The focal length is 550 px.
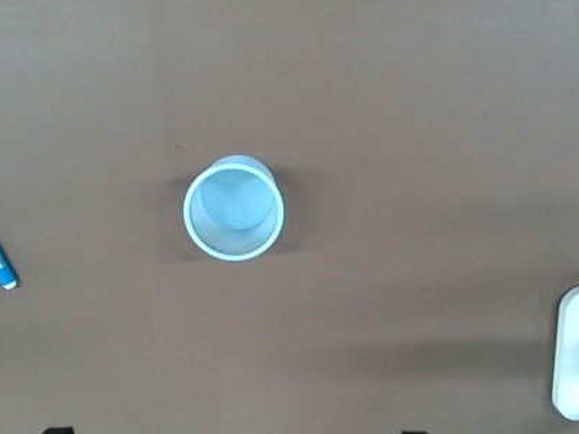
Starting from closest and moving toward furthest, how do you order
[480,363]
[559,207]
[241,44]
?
[241,44]
[559,207]
[480,363]

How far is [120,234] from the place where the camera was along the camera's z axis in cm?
59.8

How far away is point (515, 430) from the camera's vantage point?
66.9 centimetres

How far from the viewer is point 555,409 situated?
0.664m

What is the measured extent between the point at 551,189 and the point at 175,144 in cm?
40.7

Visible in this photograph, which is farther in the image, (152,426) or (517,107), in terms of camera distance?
(152,426)

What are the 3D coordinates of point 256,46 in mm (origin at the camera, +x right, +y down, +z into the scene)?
(-33, -171, 560)

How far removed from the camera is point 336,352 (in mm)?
638

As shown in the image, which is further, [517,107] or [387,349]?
[387,349]

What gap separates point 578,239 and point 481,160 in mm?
148

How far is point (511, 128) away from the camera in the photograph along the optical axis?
1.925ft

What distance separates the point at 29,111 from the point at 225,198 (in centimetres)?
22.0

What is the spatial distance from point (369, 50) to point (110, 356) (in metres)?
0.443

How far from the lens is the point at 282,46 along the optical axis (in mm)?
561

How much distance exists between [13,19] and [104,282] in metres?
0.284

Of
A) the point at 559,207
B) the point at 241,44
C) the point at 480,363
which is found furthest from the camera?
the point at 480,363

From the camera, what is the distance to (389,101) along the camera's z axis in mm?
576

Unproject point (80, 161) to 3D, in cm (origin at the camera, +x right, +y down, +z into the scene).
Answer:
(-22.1, -5.8, 57.9)

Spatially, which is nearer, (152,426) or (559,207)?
(559,207)

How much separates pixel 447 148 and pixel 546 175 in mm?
115

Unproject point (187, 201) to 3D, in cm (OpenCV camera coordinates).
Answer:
(-9.4, -1.4, 50.2)

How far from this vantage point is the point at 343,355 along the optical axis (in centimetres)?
63.9

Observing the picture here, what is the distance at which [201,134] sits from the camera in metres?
0.577
